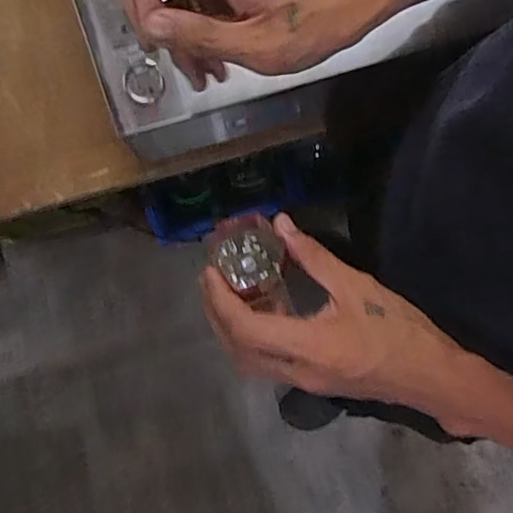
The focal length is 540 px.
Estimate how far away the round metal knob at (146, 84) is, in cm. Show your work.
Endpoints: (143, 56), (143, 106)
Physical size ≈ 4.4 cm
Apparent size = 106 - 56 = 50 px
Depth = focal length × physical size / apparent size = 540 × 4.4 / 50 = 47.5 cm
